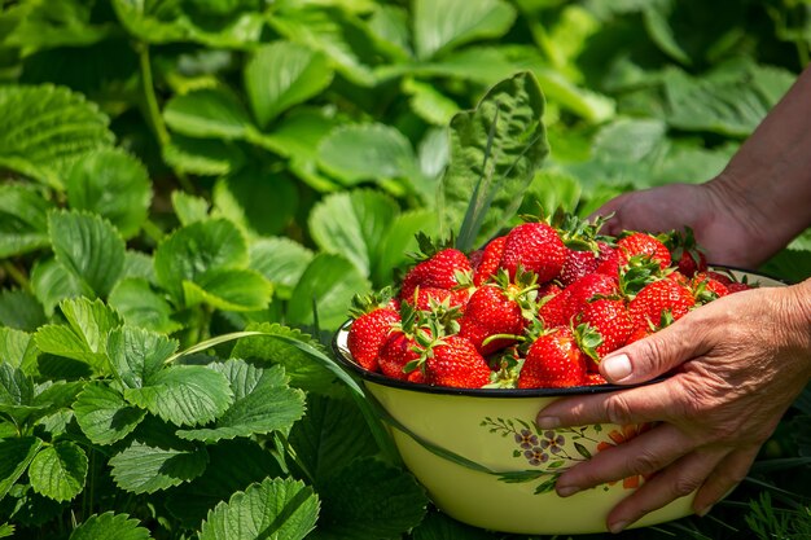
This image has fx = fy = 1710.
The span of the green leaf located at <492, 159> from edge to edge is 0.059 m.
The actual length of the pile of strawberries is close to 0.233 m.
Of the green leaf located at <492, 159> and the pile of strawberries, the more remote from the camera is the green leaf.
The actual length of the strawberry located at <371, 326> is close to 0.047 m.
